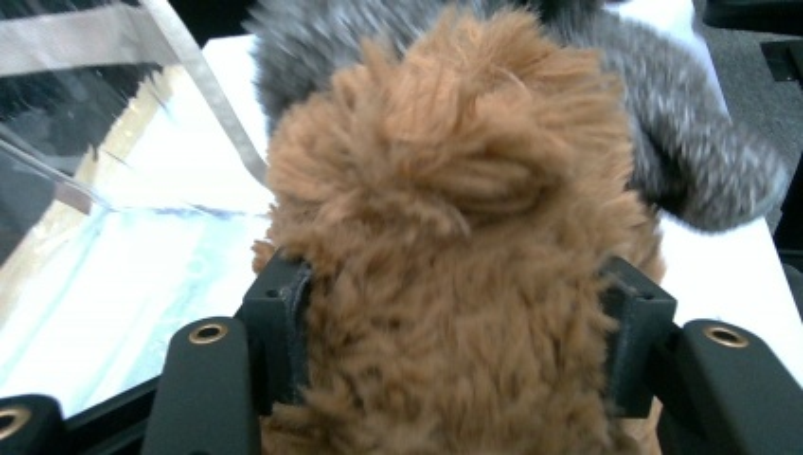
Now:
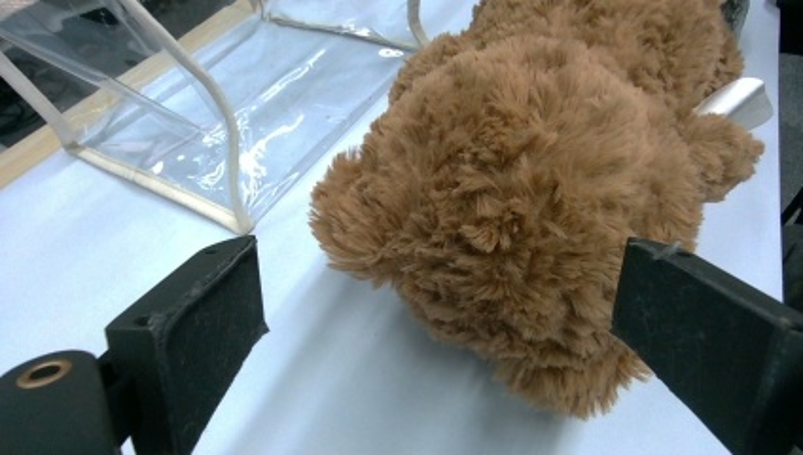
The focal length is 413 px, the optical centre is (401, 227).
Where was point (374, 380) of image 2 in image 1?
out of view
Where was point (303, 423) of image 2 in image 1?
out of view
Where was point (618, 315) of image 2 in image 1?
on the gripper
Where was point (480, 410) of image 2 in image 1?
out of view
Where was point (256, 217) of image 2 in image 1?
out of view
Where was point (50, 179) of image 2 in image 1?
out of view
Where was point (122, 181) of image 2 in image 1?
out of view
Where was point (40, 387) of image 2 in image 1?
on the gripper
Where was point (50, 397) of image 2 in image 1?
on the gripper
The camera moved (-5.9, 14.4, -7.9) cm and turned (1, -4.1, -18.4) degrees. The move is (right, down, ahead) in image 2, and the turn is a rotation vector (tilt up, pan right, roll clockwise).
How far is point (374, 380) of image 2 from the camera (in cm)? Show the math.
In image 1: out of view, so can't triangulate
Depth by eye ≈ 20.4 cm
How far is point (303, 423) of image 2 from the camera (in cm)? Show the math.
In image 1: out of view, so can't triangulate
Depth by eye ≈ 19.5 cm
